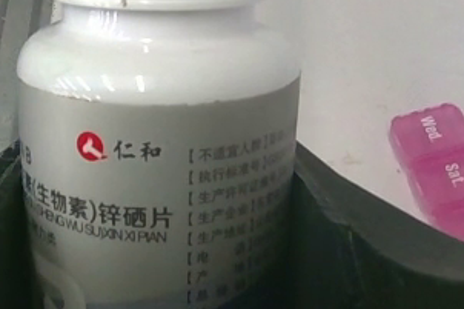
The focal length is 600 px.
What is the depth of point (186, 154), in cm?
8.9
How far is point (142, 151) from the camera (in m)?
0.089
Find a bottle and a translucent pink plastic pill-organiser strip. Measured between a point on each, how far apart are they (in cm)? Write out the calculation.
Bottle: at (160, 96), depth ≈ 8.7 cm
Translucent pink plastic pill-organiser strip: at (455, 182), depth ≈ 31.7 cm
Gap across the image ≈ 16.5 cm
Depth gap = 31.7 - 8.7 = 23.0 cm
Distance = √(gap across the image² + depth gap²) = √(16.5² + 23.0²) = 28.3 cm
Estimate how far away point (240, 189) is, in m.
0.094
